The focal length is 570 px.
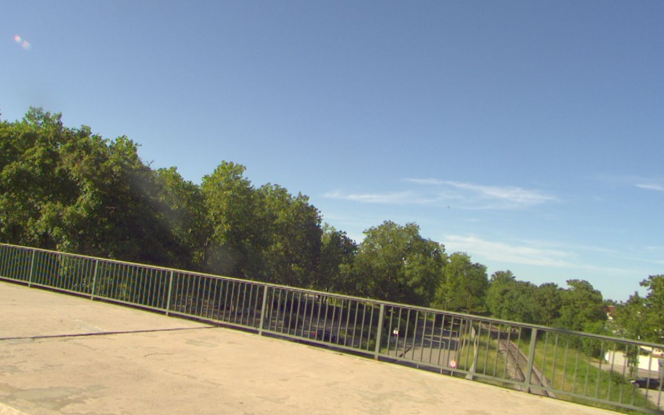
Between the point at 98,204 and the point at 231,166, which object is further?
the point at 231,166

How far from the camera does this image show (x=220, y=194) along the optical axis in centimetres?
5200

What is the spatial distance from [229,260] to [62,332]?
4439 cm

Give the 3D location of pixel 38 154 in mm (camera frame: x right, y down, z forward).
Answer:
(-9612, -1675, 18248)

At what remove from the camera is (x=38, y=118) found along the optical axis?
37325mm

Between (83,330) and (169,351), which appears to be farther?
(83,330)

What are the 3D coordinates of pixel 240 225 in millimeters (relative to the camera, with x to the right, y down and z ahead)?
(-8688, 1613, 53702)

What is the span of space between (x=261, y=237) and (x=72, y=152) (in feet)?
122

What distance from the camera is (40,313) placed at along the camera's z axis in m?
9.56

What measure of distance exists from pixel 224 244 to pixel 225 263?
1.62m

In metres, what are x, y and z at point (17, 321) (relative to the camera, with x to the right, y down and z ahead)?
(-4.87, 1.69, 8.38)

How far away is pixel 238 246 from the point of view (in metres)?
54.0

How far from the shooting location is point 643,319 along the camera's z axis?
81.0 meters

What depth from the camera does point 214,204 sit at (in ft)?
167

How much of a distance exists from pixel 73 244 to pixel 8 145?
16.3ft

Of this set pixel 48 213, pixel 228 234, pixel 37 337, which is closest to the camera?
pixel 37 337

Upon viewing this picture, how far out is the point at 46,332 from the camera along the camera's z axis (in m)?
7.81

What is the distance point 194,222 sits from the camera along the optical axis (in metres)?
53.3

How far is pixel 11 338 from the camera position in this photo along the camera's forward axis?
23.5 ft

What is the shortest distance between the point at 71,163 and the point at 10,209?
2827 mm

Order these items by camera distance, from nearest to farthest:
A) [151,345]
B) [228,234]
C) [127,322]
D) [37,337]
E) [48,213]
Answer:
[37,337] → [151,345] → [127,322] → [48,213] → [228,234]

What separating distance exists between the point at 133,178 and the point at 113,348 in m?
11.7

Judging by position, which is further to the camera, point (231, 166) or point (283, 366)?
point (231, 166)
